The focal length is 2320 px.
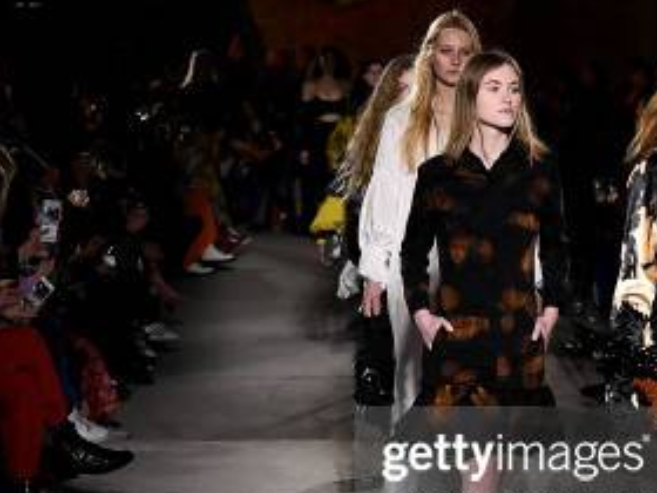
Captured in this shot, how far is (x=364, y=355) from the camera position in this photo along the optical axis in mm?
10071

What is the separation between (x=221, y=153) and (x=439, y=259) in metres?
12.5

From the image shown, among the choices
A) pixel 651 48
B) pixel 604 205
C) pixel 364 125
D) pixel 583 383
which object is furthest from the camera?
pixel 651 48

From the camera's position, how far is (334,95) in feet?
63.1

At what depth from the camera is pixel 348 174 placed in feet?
31.5

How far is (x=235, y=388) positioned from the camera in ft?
39.8

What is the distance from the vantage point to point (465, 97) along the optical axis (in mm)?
7004

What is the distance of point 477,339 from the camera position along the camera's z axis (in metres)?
7.01

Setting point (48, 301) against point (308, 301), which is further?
point (308, 301)

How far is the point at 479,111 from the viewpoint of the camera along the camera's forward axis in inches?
275

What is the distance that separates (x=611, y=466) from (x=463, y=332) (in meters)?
2.59

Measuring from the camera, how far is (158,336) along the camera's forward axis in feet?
44.3

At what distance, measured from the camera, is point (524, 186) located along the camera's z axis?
7032 millimetres

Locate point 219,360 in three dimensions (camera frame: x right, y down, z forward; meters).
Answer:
(-0.61, 0.64, 13.01)

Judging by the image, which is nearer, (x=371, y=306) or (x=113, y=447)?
(x=371, y=306)

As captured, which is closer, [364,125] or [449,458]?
[449,458]

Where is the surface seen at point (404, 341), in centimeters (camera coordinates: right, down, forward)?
(28, 35, 860)

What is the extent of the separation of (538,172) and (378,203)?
62.0 inches

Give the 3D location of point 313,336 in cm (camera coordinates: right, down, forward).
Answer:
(-9, 53, 1366)

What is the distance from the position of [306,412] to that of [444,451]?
4.10 metres

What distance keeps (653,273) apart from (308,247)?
1208 cm

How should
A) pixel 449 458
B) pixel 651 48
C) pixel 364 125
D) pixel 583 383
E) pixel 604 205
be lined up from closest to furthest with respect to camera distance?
pixel 449 458 < pixel 364 125 < pixel 583 383 < pixel 604 205 < pixel 651 48

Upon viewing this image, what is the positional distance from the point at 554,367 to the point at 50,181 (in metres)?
3.05
